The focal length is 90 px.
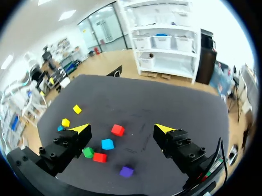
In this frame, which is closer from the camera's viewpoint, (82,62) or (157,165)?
(157,165)

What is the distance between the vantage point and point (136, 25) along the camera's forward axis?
1.54m

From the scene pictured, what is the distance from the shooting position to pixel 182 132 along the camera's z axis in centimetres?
6.8

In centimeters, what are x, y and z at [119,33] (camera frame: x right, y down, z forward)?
(-25.6, -266.9, 299.8)

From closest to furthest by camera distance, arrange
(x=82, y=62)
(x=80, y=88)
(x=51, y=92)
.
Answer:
(x=80, y=88) → (x=51, y=92) → (x=82, y=62)

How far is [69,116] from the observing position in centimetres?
40.6

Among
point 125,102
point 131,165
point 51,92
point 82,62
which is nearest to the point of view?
point 131,165

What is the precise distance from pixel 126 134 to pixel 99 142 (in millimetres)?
108

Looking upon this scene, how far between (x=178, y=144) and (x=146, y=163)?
8.27 inches

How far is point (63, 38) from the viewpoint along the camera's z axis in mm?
2919

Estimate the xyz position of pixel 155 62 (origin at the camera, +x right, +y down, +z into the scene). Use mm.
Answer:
(645, -688, 1665)

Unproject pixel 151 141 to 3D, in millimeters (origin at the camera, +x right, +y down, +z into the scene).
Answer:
(83, 149, 241)

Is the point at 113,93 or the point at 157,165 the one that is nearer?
the point at 157,165

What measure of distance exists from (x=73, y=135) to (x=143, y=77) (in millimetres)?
1735

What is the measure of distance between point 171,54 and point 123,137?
1904mm

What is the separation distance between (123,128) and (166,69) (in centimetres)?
150.8

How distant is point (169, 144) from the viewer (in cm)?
6.7

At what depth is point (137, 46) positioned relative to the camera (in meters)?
1.28

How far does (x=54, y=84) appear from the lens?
8.778 feet

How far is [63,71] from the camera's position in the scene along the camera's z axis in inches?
112.10

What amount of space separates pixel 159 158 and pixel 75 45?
542.3 cm

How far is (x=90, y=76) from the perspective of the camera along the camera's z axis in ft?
2.15

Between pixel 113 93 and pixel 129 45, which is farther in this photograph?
pixel 129 45
